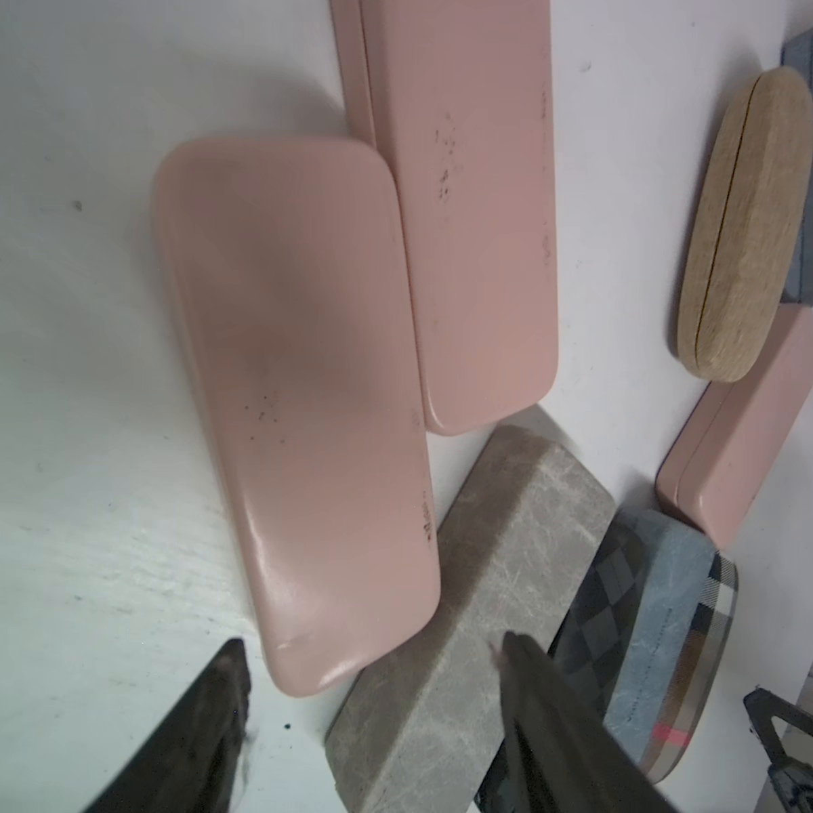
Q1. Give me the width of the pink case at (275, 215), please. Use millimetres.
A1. 69 mm

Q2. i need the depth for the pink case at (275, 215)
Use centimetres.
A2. 12.5 cm

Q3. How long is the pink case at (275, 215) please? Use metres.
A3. 0.167 m

